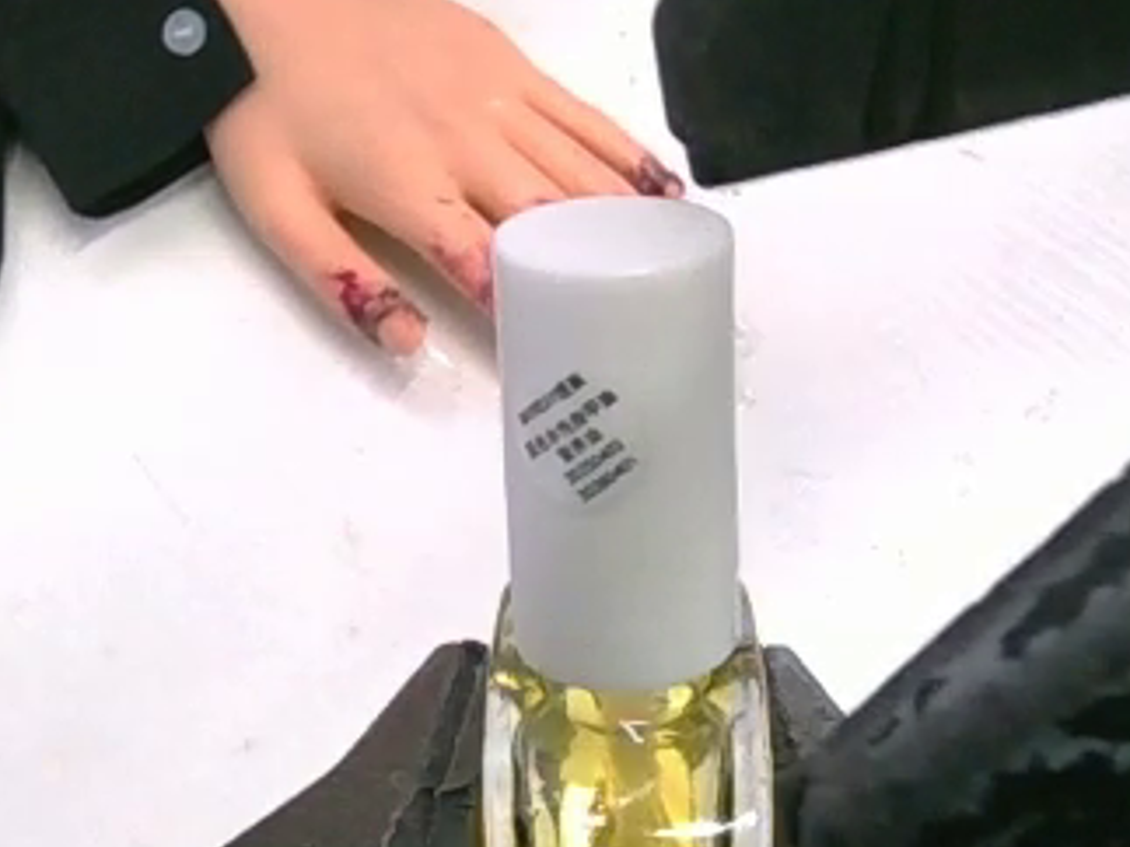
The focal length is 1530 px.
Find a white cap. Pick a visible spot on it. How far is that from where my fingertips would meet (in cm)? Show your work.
Where the fingertips would meet: pixel (634, 683), depth ≈ 14.9 cm
White cap: pixel (613, 267), depth ≈ 9.5 cm
Forward = object depth − fingertip depth = 9.5 − 14.9 = -5.4 cm
Right of the fingertips ≈ -0.1 cm
Down from the fingertips ≈ -3.3 cm
Total distance = √(forward² + right² + down²) = √((-5.4)² + (-0.1)² + (-3.3)²) = 6.3 cm
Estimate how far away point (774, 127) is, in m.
0.122
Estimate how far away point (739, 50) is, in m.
0.118
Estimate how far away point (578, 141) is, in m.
0.411
